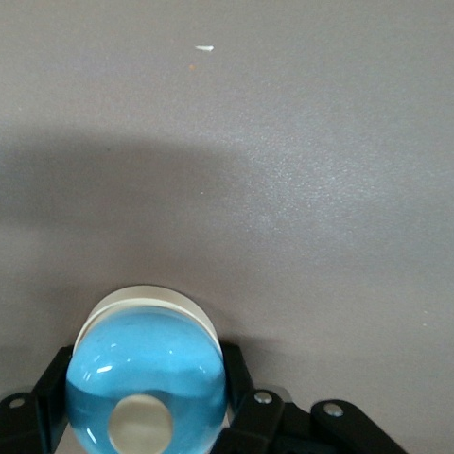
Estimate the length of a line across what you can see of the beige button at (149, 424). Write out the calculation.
Physical span ≈ 2.0 cm
Opposite edges: (109, 424), (172, 424)
Apparent span = 172 − 109 = 63 px
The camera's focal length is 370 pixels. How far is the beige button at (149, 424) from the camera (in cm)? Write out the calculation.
Distance = focal length × physical span ÷ apparent span = 370 × 2.0 ÷ 63 = 11.7 cm
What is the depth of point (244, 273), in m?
0.146
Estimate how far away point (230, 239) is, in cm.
14.4
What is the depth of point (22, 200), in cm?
14.4
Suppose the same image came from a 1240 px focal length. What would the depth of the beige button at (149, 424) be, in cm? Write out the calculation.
Distance = focal length × physical span ÷ apparent span = 1240 × 2.0 ÷ 63 = 39.4 cm
